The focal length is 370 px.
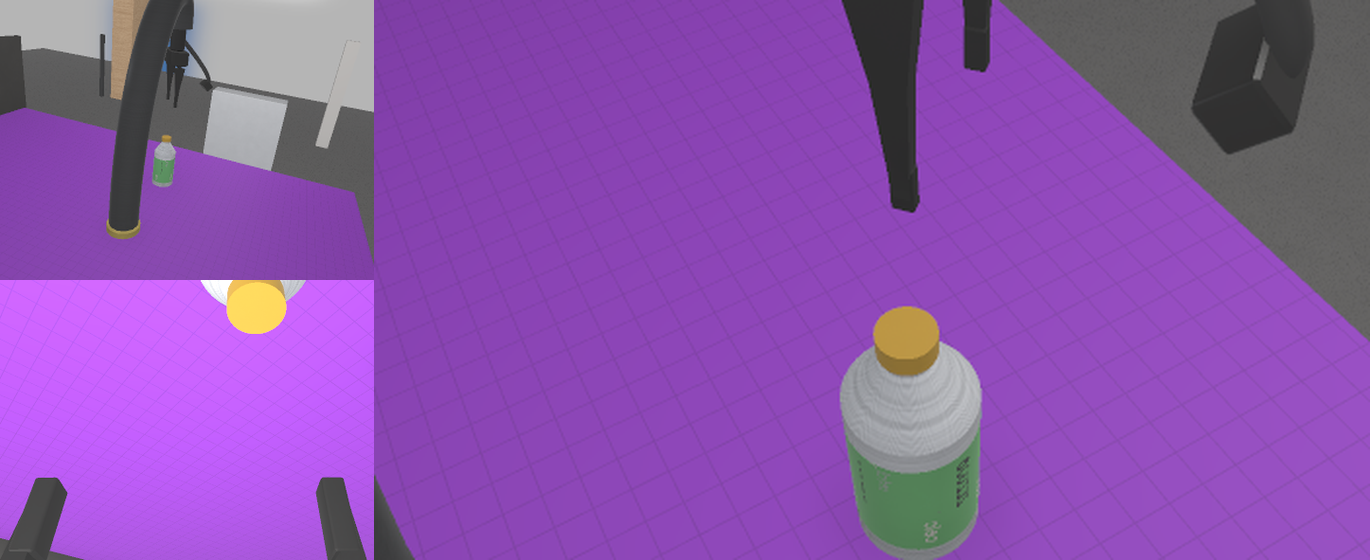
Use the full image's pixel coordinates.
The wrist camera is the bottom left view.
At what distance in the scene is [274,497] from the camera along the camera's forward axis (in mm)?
662

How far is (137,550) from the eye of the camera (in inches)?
35.43

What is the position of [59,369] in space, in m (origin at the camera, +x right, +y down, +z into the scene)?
(-0.151, -0.061, 0.467)

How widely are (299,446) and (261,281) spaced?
15.87 inches

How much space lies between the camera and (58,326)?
417 mm

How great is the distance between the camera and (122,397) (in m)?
0.49

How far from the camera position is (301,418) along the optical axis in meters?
0.49

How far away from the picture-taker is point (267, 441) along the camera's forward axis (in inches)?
21.16

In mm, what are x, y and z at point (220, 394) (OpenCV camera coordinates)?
(43, -32, 473)

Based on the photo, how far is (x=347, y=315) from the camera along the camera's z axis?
1.196 feet

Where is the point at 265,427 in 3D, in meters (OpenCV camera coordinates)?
(0.110, 0.010, 0.513)

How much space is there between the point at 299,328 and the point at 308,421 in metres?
0.16

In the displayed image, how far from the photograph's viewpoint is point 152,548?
0.88 m

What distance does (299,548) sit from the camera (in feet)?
2.71
